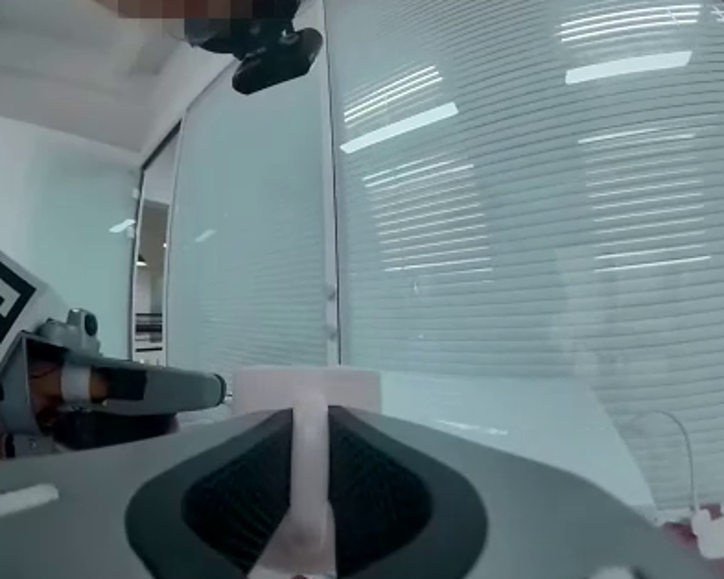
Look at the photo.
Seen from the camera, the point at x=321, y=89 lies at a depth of 0.77 m.
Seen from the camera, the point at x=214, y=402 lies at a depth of 0.18 m.
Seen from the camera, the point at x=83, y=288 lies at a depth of 1.69 m.
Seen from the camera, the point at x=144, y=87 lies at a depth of 2.04 m.
